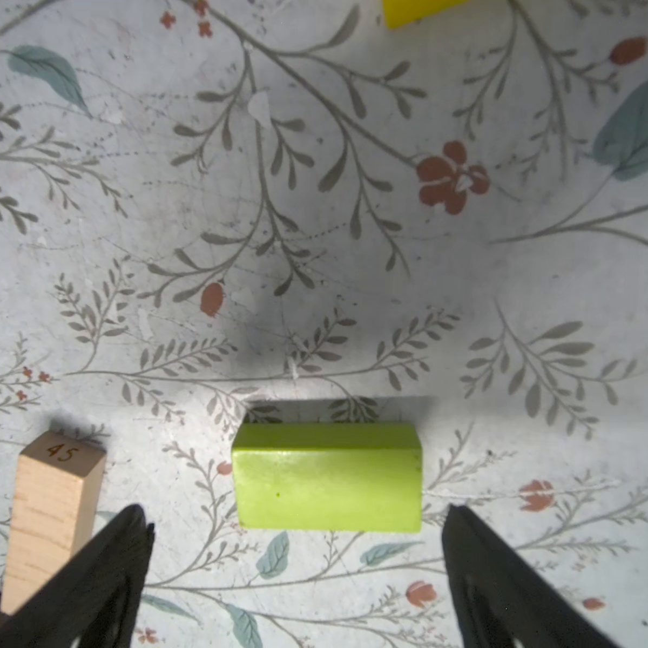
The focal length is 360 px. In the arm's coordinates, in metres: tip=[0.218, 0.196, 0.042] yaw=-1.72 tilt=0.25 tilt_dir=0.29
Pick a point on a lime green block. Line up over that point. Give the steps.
Lime green block: at (327, 482)
Where the gripper would land: (310, 470)
Error right in the image ≈ 0.006 m
Error up in the image ≈ -0.004 m
Image right, in the arm's axes = (cos(yaw), sin(yaw)) = (cos(-1.72), sin(-1.72)) = (-0.149, -0.989)
Image up, in the arm's axes = (-sin(yaw), cos(yaw)) = (0.989, -0.149)
Move = error right * image right + error up * image up = 0.006 * (-0.149, -0.989) + (-0.004) * (0.989, -0.149) = (-0.005, -0.005) m
Target = tip + move = (0.218, 0.196) + (-0.005, -0.005) = (0.213, 0.191) m
Distance to move = sqrt((-0.005)^2 + (-0.005)^2) = 0.007 m
Lined up to begin with (within 0.02 m)? 0.007 < 0.02, so yes
